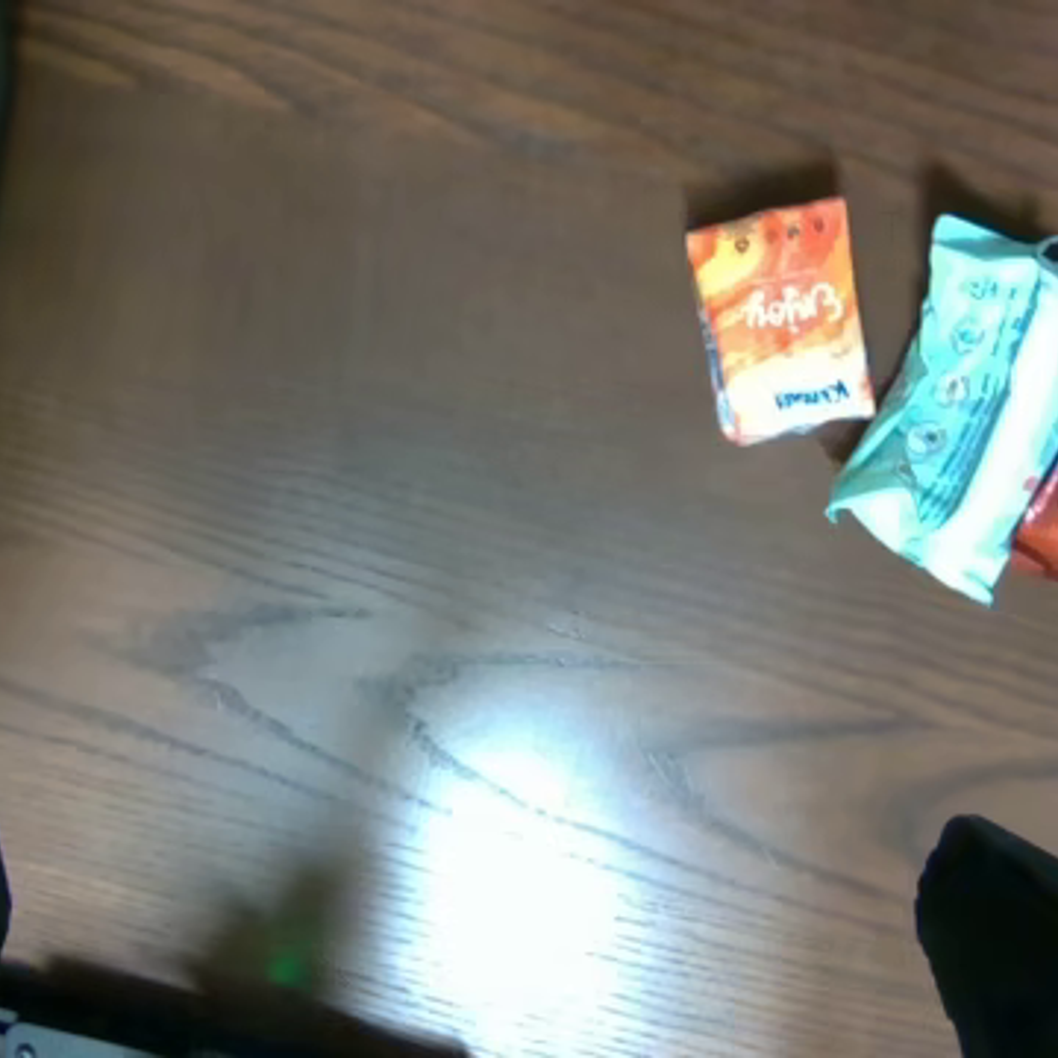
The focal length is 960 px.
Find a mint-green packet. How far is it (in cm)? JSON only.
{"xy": [1024, 321], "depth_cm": 30.4}
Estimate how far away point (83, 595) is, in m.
0.399
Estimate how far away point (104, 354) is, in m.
0.379
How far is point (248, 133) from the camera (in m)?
0.358
